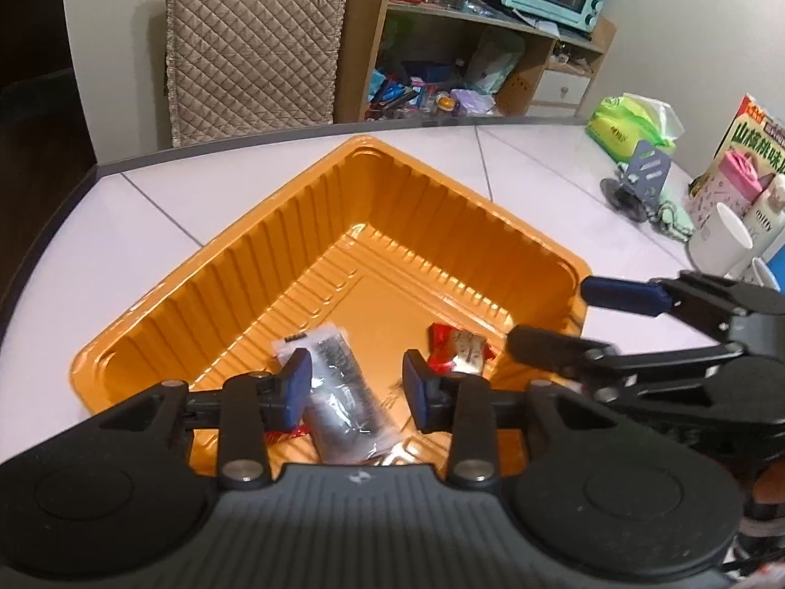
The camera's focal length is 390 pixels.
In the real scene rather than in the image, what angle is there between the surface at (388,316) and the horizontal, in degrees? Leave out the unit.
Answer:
0
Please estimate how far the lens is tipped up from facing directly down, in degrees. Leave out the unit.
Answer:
37
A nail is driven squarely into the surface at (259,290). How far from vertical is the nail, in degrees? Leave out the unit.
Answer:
75
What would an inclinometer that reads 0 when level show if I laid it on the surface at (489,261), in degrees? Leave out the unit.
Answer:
75
